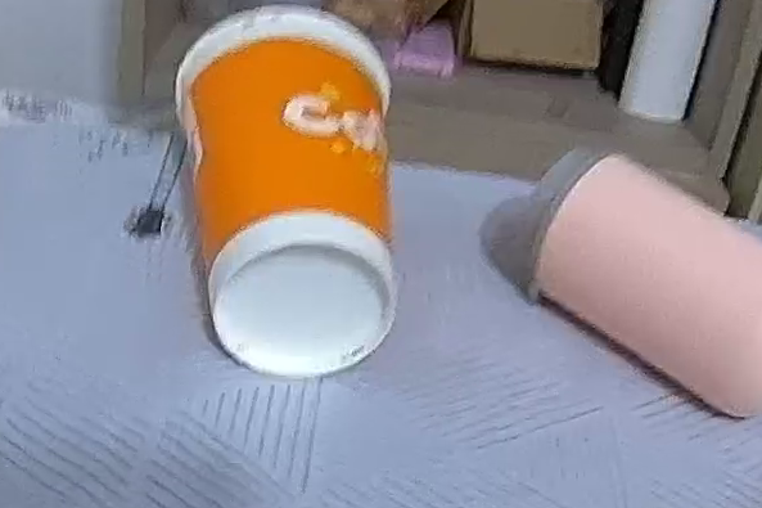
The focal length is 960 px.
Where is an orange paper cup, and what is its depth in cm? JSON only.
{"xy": [293, 194], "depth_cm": 30.1}
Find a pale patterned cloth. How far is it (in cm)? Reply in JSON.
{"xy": [100, 490], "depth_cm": 27.0}
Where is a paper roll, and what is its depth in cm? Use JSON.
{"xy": [679, 14], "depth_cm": 71.5}
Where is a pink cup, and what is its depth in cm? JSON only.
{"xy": [666, 284], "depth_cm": 31.9}
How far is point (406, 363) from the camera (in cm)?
33.4
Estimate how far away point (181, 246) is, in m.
0.38
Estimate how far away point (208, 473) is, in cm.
27.9
